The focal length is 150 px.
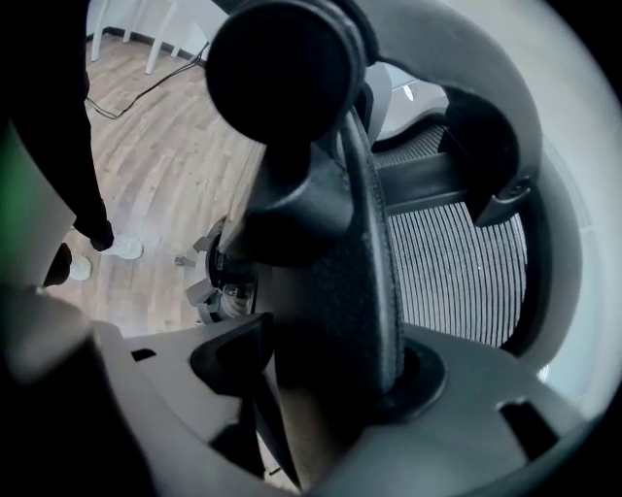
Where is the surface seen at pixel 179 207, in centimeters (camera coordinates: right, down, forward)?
(-79.1, -23.0, 68.2)

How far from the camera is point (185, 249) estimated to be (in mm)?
690

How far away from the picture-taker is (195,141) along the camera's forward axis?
2.508 feet

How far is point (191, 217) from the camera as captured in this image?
2.424 ft

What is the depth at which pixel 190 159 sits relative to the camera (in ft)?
2.422

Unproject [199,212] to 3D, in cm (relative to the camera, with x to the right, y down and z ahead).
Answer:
(-70.6, -21.2, 77.9)

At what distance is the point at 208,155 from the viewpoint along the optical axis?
0.843 metres

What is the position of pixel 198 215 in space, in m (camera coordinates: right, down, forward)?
(-0.707, -0.186, 0.774)

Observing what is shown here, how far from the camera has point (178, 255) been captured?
657mm

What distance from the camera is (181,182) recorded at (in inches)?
27.38

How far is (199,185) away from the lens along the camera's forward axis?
2.589ft

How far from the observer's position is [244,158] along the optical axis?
1086mm
